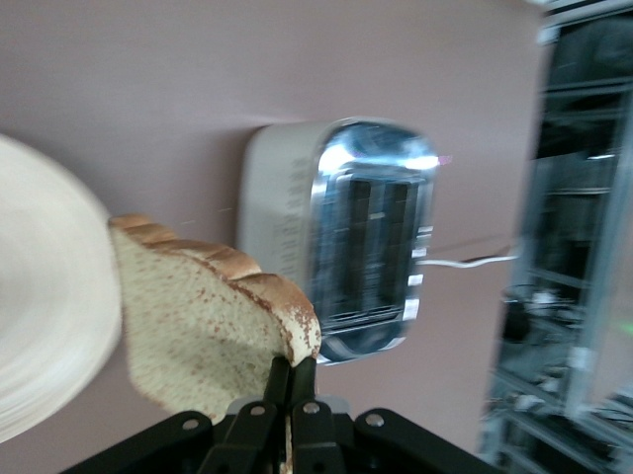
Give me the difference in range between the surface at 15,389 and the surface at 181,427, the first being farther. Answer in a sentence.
The distance from the camera to the surface at 15,389 exceeds that to the surface at 181,427 by 26.9cm.
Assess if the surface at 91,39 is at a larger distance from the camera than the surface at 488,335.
No.
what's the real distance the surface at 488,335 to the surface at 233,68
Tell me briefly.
Straight-line distance, the surface at 488,335 to the surface at 233,68: 79.4cm.
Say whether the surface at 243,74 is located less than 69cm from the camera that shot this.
Yes.
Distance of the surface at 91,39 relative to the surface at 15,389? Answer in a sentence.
Measured in 3D, the distance from the surface at 15,389 to the surface at 91,39 is 35.3cm.
